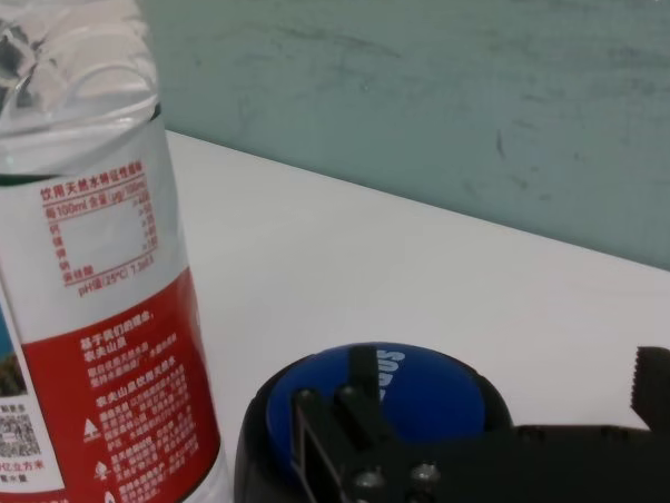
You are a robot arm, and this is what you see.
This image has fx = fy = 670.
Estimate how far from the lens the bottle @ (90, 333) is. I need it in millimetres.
133 millimetres
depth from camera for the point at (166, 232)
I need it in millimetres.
147 millimetres
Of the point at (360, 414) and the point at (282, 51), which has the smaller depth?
the point at (360, 414)
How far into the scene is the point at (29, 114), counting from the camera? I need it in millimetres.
118 millimetres
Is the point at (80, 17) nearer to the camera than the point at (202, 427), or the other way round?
the point at (80, 17)
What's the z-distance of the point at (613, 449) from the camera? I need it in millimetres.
114 millimetres
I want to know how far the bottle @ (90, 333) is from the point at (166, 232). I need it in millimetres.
27 millimetres
